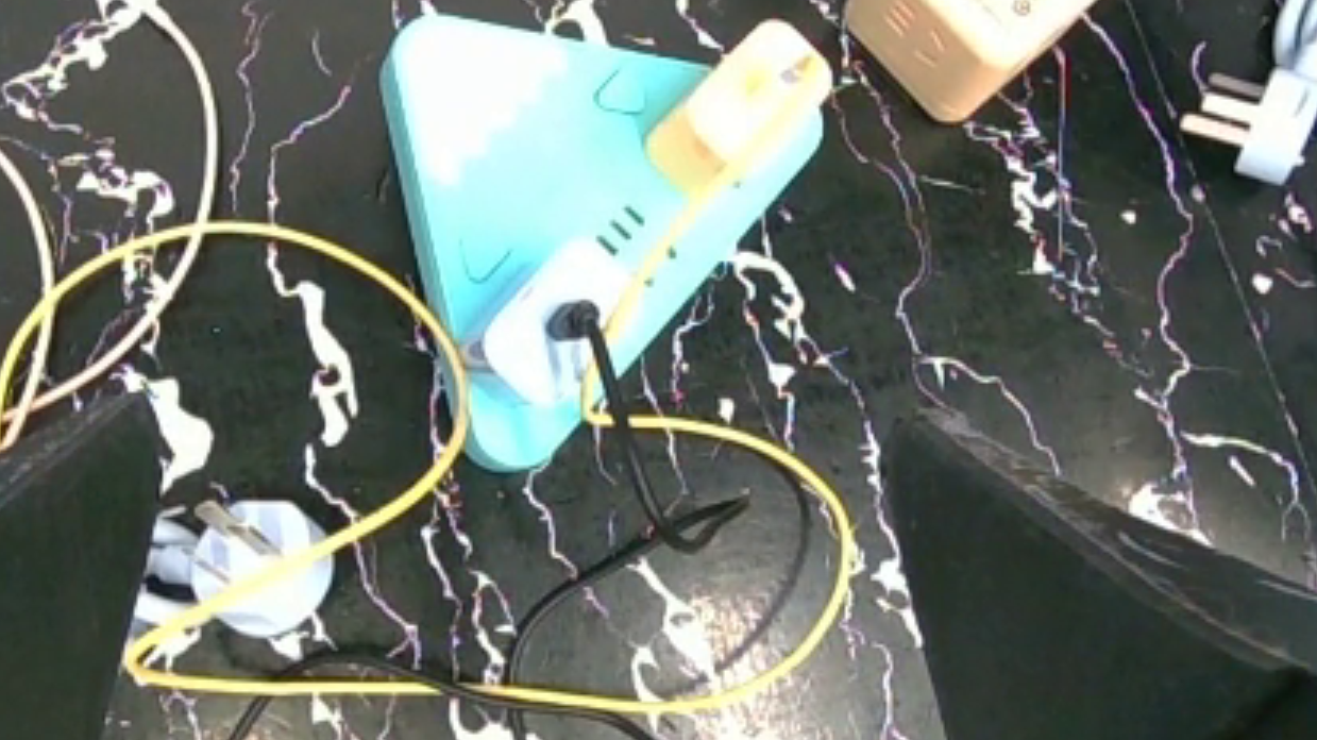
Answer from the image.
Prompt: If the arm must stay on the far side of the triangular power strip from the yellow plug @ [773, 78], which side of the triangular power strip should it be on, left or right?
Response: Left.

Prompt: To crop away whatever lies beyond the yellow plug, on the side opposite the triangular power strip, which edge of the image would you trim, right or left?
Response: Right.

